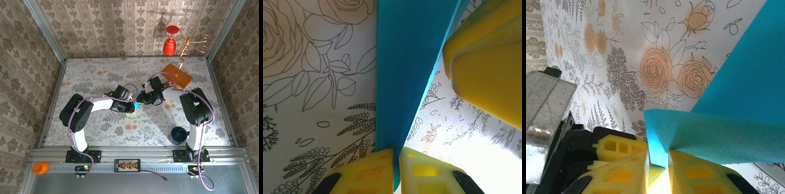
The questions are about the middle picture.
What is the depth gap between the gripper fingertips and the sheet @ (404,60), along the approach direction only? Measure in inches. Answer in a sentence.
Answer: Ignoring sideways offset, the sheet @ (404,60) is ahead of the fingertips along the gripper's axis by 0.4 in.
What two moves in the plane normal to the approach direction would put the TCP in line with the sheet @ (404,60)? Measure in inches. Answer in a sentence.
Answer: The horizontal and vertical correction to target the sheet @ (404,60) is 0.1 in to the right and 2.1 in up.
